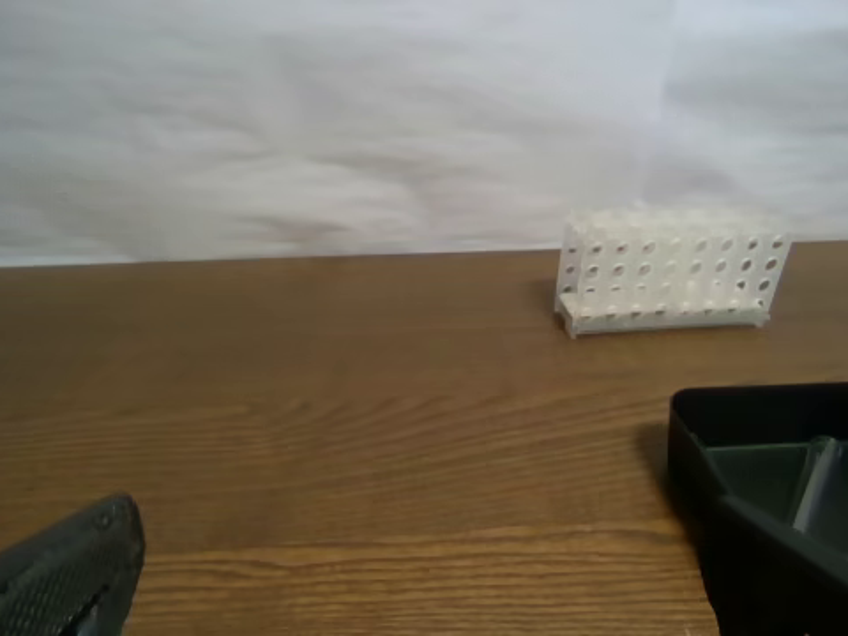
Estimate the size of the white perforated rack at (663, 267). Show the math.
Actual span ≈ 18.2 cm
Edges: (558, 275), (782, 262)
Span in pixels = √((782 − 558)² + (275 − 262)²) = 224 px
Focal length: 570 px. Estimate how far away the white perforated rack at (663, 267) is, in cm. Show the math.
Depth = focal length × actual span ÷ span in pixels = 570 × 18.2 ÷ 224 = 46.3 cm
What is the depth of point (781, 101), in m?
0.59
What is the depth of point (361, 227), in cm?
62.5
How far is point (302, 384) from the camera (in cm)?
42.7
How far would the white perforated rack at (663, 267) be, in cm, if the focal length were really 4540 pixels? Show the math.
Depth = focal length × actual span ÷ span in pixels = 4540 × 18.2 ÷ 224 = 368.9 cm
